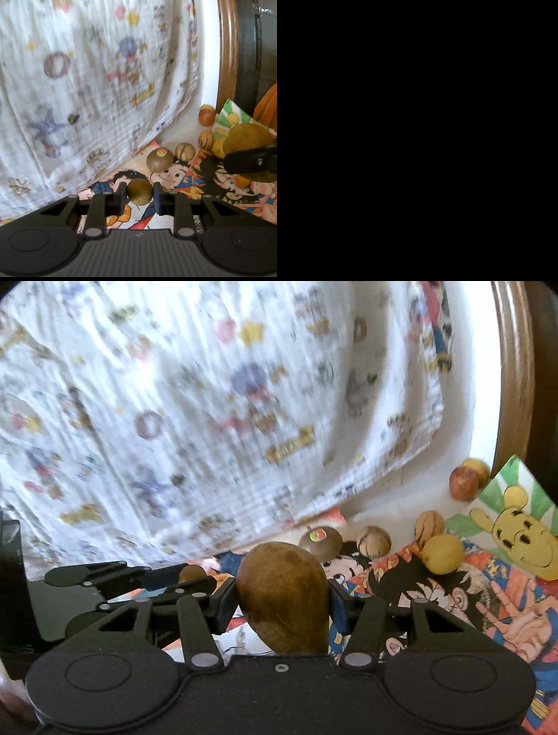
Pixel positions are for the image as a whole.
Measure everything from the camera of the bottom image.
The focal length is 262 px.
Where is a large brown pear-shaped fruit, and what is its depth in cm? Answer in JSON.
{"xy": [284, 595], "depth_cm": 11.4}
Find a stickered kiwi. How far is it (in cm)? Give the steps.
Position in the image: (321, 543)
Opposite edges: (309, 531), (339, 555)
Apparent size = √((339 − 309)² + (555 − 531)²) = 38 px
Real size ≈ 5.4 cm
Depth = focal length × real size / apparent size = 262 × 5.4 / 38 = 37.2 cm
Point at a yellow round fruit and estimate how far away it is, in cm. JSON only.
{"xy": [443, 553], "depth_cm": 29.1}
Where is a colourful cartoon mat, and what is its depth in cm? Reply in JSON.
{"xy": [488, 612], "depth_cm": 23.7}
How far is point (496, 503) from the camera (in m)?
0.371
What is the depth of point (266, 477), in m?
0.333
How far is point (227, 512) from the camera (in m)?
0.344
